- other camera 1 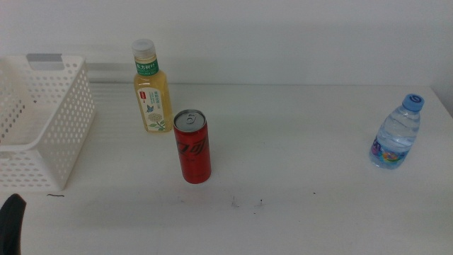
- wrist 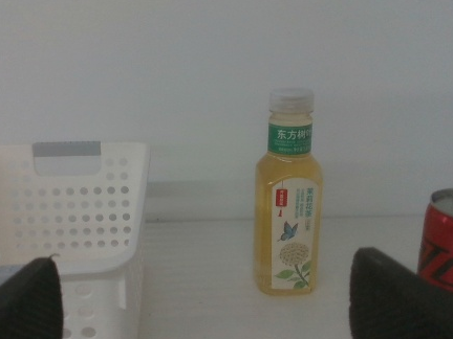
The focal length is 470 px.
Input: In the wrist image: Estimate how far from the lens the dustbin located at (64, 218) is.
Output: 514 millimetres.
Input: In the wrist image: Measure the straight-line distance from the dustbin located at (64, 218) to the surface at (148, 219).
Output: 160 millimetres.
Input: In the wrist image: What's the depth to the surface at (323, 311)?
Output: 472 millimetres.
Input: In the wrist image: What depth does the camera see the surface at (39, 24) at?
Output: 545 millimetres.
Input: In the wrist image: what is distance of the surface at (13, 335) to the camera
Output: 87 millimetres.
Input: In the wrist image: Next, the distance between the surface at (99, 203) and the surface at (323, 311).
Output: 258 millimetres.
